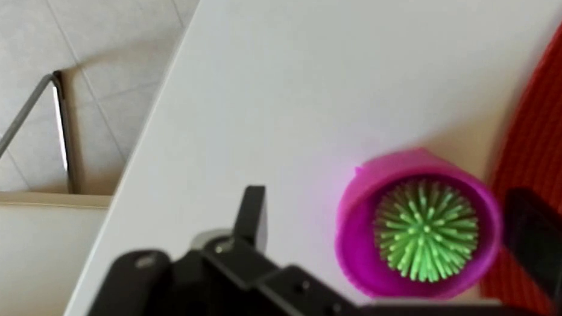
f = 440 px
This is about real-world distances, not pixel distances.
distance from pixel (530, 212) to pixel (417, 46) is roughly 68mm
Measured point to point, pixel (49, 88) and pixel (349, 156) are 947mm apart.
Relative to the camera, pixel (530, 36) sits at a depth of 154mm.
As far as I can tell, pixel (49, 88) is 958mm from the camera.
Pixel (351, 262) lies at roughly 161mm from the camera.
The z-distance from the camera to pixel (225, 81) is 166mm.
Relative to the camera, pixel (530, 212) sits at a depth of 137mm.
